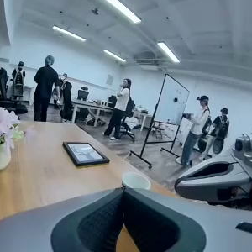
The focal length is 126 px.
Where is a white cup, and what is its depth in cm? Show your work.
Pixel: (135, 181)
Opposite edges: (121, 179), (150, 181)
Apparent size = sqrt((150 - 121)**2 + (181 - 179)**2) = 29 px
Physical size ~ 7.8 cm
Distance from the camera = focal length * physical size / apparent size = 126 * 7.8 / 29 = 33.9 cm
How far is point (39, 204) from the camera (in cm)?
24.6
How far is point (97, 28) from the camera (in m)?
3.943
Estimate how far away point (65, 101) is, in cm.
270.7
